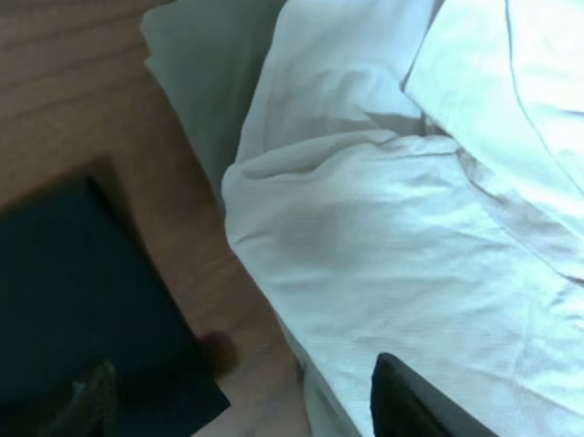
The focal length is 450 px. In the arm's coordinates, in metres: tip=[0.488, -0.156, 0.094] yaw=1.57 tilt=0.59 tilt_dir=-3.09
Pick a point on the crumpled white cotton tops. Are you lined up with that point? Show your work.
Crumpled white cotton tops: at (468, 228)
Where the gripper would land: (251, 344)
Gap right in the image ≈ 0.079 m
Gap up in the image ≈ 0.045 m
Image right, in the arm's axes = (cos(yaw), sin(yaw)) = (cos(1.57), sin(1.57)) = (0.001, 1.000)
Image up, in the arm's axes = (-sin(yaw), cos(yaw)) = (-1.000, 0.001)
Move = gap right × image right + gap up × image up = 0.079 × (0.001, 1.000) + 0.045 × (-1.000, 0.001) = (-0.045, 0.079) m
Goal = tip + move = (0.488, -0.156) + (-0.045, 0.079) = (0.443, -0.077) m
Distance to move = √((-0.045)² + 0.079²) = 0.091 m
Lined up (within 0.02 m)? 0.091 ≥ 0.02, so no
